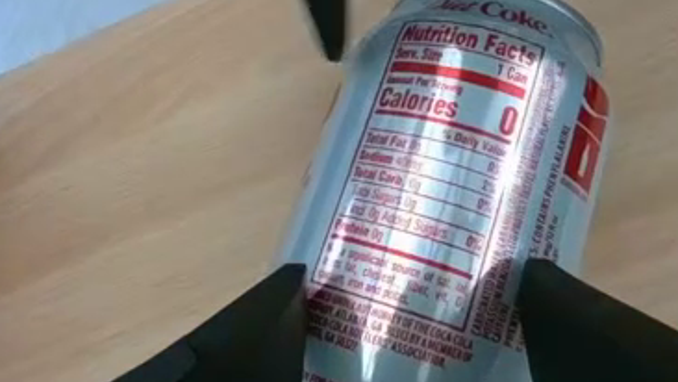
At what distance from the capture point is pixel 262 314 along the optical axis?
0.271 ft

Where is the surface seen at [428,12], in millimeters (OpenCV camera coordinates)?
(18, -36, 119)

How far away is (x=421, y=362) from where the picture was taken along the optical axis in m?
0.099

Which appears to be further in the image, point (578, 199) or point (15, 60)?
point (15, 60)

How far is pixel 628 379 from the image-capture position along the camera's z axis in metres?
0.070

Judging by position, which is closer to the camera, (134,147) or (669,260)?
(669,260)

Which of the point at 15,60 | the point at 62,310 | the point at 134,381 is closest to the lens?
the point at 134,381

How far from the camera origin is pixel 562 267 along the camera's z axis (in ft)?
0.365

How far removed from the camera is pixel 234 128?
0.176m

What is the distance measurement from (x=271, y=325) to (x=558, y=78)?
0.234 ft

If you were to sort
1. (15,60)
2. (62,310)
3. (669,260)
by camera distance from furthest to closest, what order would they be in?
(15,60), (62,310), (669,260)

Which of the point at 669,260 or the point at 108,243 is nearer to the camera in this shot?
the point at 669,260

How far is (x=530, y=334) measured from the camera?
0.099 m

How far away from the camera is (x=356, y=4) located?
17.9 centimetres

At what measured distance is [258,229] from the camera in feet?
0.549

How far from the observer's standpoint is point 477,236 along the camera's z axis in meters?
0.103

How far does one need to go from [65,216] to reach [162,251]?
3.4cm

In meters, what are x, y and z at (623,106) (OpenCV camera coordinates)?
(0.076, -0.023, 0.157)

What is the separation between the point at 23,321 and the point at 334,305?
11.5 cm

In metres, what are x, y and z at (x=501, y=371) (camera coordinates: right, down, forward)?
(0.028, 0.031, 0.102)

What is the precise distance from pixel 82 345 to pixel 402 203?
4.41 inches

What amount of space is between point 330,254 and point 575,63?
0.197 ft

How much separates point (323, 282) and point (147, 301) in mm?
81
